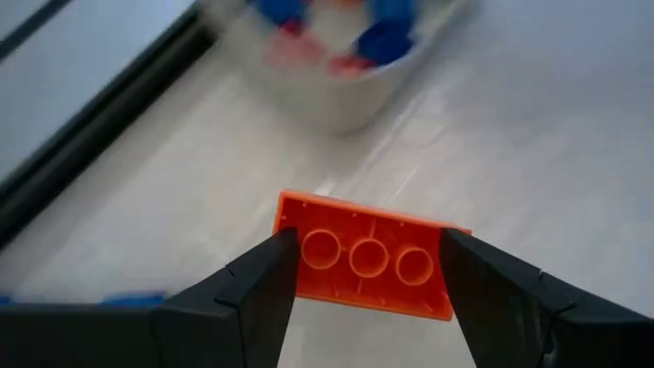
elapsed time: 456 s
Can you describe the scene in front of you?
My two gripper fingers are on either side of a plastic piece with three round tubes inside it, above a pale surface. Behind it is a blurry, light-coloured container with colourful pieces in it. A dark strip runs diagonally along the left side.
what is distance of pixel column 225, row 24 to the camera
0.222 meters
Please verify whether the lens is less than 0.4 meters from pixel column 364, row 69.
Yep
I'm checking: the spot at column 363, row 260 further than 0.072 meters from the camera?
Yep
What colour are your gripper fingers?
Black
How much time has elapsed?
456 seconds
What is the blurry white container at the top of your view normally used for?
It's normally used for holding small items together in one place.
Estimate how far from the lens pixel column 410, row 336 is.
0.191 meters
